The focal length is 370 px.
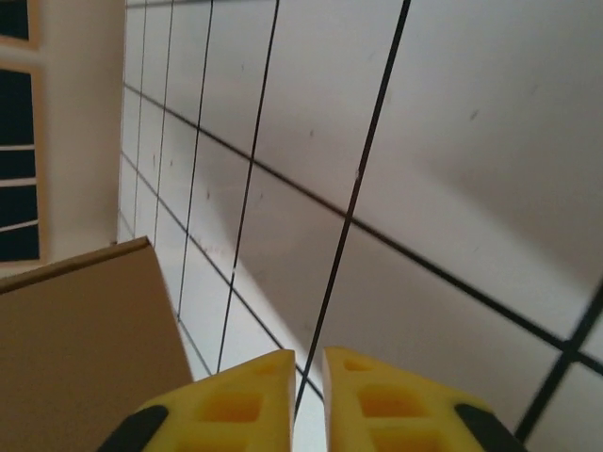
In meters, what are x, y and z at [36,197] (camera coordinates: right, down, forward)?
(-0.422, -0.052, 0.586)

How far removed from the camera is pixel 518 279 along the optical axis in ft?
0.388

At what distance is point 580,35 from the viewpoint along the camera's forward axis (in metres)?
0.102

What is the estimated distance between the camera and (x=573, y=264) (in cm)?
10.6

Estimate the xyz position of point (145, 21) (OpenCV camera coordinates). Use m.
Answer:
(-0.183, -0.246, 0.433)

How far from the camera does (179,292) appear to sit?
15.30 inches

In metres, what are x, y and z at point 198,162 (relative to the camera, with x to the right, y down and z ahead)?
(-0.090, -0.059, 0.327)

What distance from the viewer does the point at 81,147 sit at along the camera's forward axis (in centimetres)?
58.6

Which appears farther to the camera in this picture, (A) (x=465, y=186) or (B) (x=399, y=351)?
(B) (x=399, y=351)

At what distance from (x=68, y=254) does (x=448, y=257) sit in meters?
0.689

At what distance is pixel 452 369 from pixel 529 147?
0.273ft

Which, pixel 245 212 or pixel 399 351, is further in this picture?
pixel 245 212

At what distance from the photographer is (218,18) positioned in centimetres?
28.1

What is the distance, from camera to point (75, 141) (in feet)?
1.899

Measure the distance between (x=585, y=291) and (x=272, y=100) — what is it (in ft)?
0.604

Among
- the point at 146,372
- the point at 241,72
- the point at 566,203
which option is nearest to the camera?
the point at 566,203

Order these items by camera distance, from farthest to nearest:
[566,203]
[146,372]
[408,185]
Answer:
[146,372]
[408,185]
[566,203]

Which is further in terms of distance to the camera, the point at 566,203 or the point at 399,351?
the point at 399,351

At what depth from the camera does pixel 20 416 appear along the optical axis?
155 mm

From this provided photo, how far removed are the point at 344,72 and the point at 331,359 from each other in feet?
0.461

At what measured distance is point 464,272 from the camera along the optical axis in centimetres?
13.3

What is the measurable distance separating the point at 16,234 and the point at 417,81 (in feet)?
2.240

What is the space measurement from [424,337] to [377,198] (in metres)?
0.061
